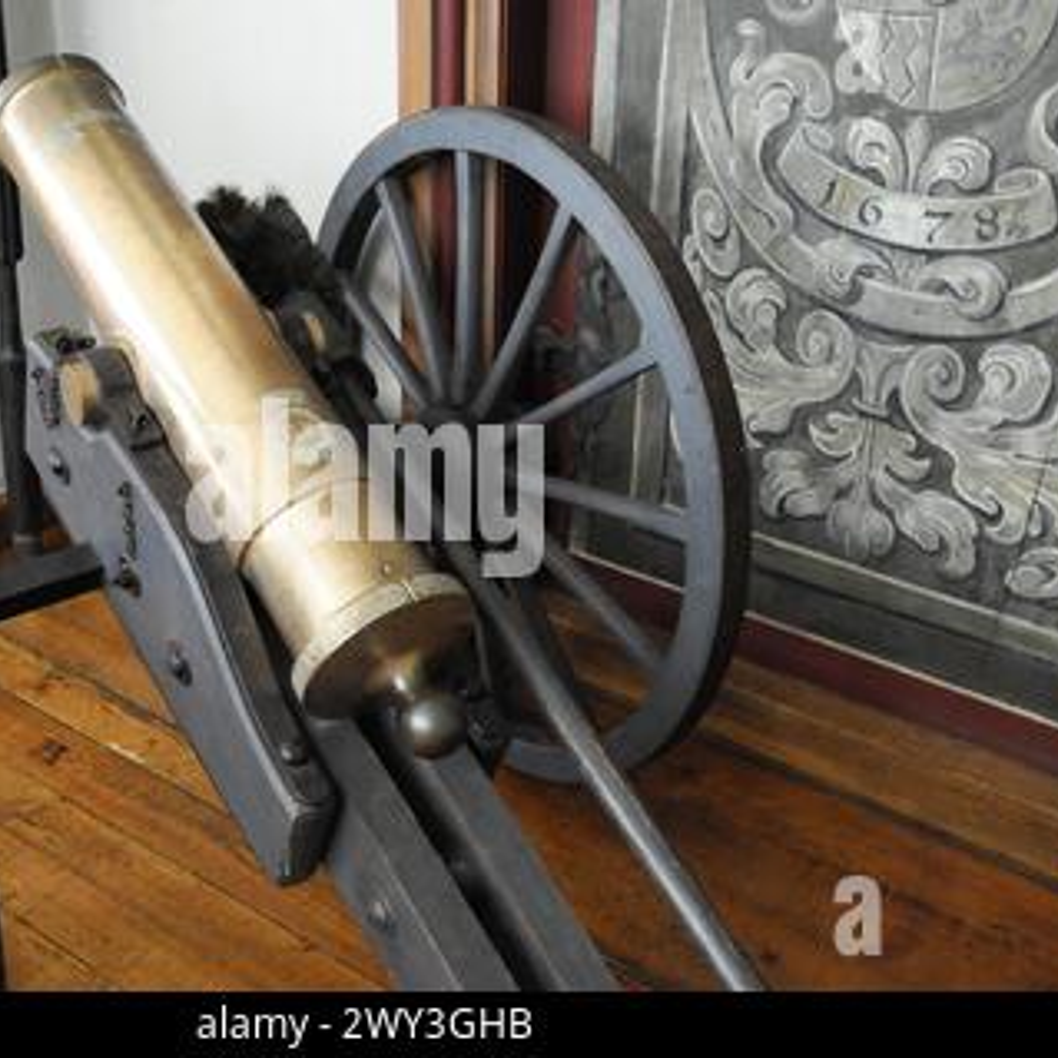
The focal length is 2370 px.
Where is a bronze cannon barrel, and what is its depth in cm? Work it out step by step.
Pixel: (227, 389)
Opposite edges: (21, 71), (406, 701)
Size in the image = √((406 − 21)² + (701 − 71)²) = 738 px
Physical size ≈ 78.5 cm
Depth = focal length × physical size ÷ size in the image = 2370 × 78.5 ÷ 738 = 252.1 cm
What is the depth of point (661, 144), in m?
3.06
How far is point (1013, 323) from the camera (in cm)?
284.7
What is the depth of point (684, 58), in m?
2.98
